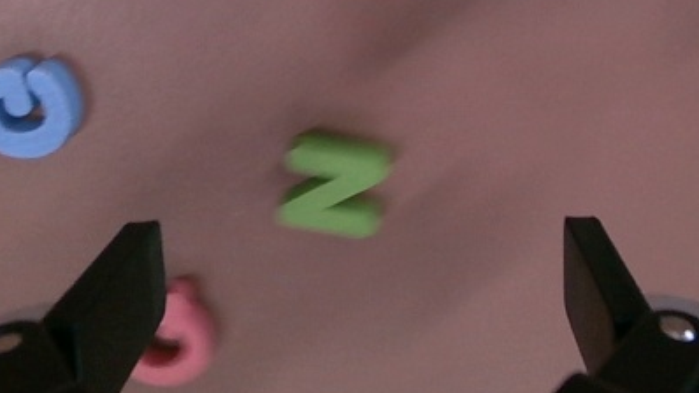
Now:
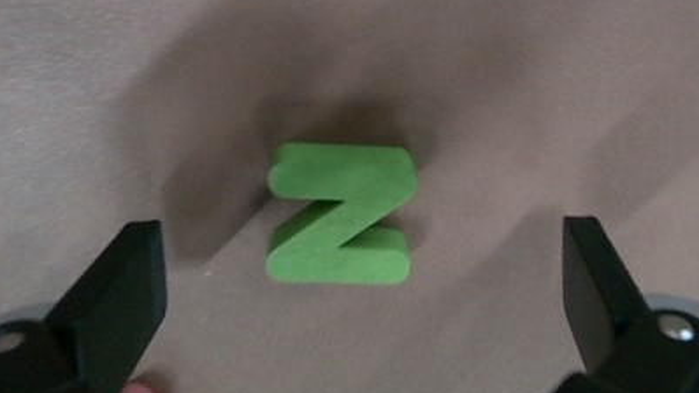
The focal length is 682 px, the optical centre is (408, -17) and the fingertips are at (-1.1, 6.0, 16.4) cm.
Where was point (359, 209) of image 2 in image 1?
[344, 185]
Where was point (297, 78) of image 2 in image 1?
[338, 66]
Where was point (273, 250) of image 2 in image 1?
[280, 205]
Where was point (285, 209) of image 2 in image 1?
[292, 179]
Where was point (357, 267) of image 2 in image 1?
[338, 222]
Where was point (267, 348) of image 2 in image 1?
[272, 269]
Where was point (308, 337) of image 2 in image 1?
[300, 265]
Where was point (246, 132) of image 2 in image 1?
[288, 110]
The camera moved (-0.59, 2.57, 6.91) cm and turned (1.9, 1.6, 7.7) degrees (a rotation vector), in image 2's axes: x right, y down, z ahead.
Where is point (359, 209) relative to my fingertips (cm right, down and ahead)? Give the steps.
Match in image 1: (344, 185)
Lens distortion: small
With the camera's turn undone = (344, 185) rotated by (-1.9, -1.6, -7.7) degrees = (354, 218)
Shift in y = 218 − 209 = 9 px, too small to triangulate
Depth by eye ≈ 14.1 cm
Right of the camera = (x − centre x) × depth ÷ focal length = (359 − 408) × 14.1 ÷ 682 = -1.0 cm
Down from the camera = (y − centre y) × depth ÷ focal length = (209 − (-17)) × 14.1 ÷ 682 = 4.7 cm
Offset = (right, down, depth) − fingertips = (-1.0, 4.7, 14.1) − (-1.1, 6.0, 16.4) = (0.1, -1.3, -2.3) cm
Between the fingers? maybe
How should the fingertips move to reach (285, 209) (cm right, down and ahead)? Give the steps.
Match in image 1: (292, 179)
Lens distortion: small, but the point shifts too little to triangulate reliably
Depth by eye ≈ 15.1 cm
Right of the camera = (x − centre x) × depth ÷ focal length = (285 − 408) × 15.1 ÷ 682 = -2.7 cm
Down from the camera = (y − centre y) × depth ÷ focal length = (209 − (-17)) × 15.1 ÷ 682 = 5.0 cm
Offset = (right, down, depth) − fingertips = (-2.7, 5.0, 15.1) − (-1.1, 6.0, 16.4) = (-1.6, -1.0, -1.3) cm
Between the fingers? maybe
